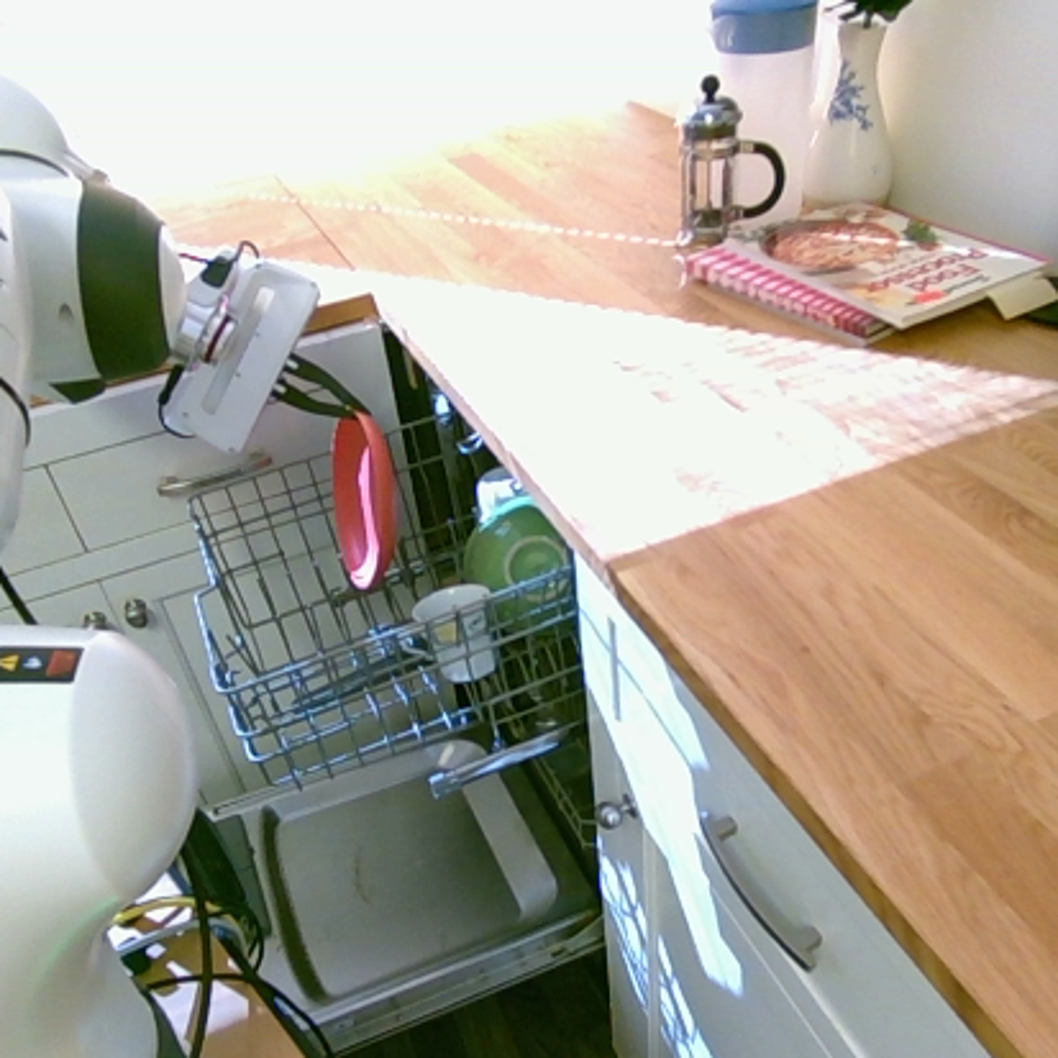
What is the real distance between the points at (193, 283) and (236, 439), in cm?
15.5
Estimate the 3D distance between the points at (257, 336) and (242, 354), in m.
0.024
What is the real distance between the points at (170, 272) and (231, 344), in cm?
8.6
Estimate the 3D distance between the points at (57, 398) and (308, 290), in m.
0.266
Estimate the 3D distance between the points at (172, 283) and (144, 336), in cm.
6.0
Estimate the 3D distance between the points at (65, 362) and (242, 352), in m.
0.188
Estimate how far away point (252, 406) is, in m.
1.022
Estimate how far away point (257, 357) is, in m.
1.015
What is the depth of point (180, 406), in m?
1.009
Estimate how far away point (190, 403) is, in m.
1.010
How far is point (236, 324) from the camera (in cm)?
100.9
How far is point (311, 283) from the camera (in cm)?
101.4
